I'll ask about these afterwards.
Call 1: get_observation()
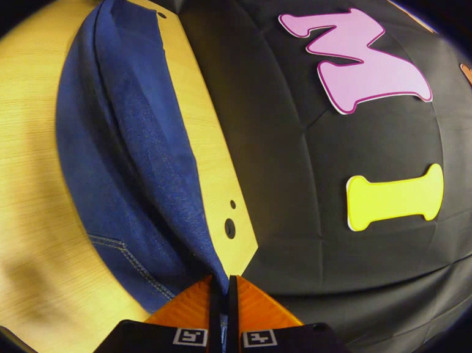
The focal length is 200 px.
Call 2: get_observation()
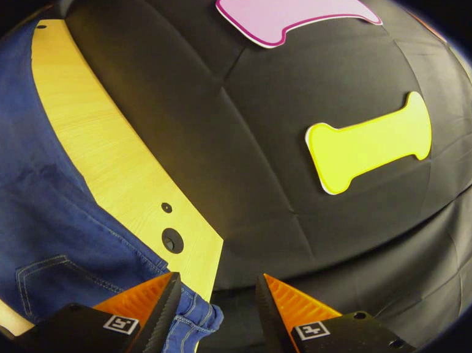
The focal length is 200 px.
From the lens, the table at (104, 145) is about 302 mm away.
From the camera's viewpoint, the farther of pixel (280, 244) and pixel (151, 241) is pixel (280, 244).
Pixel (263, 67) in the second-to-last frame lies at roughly 450 mm from the camera.
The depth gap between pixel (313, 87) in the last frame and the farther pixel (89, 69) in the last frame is 48 mm.
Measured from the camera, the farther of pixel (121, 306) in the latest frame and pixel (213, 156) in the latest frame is pixel (213, 156) in the latest frame.
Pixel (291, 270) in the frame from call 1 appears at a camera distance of 563 mm.
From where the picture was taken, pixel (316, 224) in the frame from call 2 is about 420 mm away.
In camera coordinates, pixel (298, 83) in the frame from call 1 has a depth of 423 mm.
